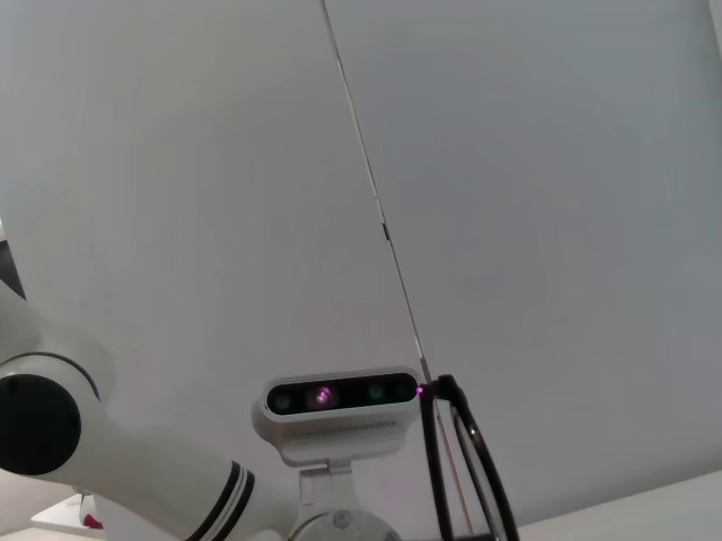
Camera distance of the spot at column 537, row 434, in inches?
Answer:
Roughly 32.0 inches.
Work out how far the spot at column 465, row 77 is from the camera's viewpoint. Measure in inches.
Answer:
Roughly 31.0 inches.
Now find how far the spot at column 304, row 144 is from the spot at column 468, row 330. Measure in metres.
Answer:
Roughly 0.289 metres.
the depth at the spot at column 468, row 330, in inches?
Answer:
Roughly 31.6 inches.
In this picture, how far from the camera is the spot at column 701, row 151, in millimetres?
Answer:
Roughly 803 millimetres.
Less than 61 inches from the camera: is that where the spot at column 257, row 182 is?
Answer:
Yes.
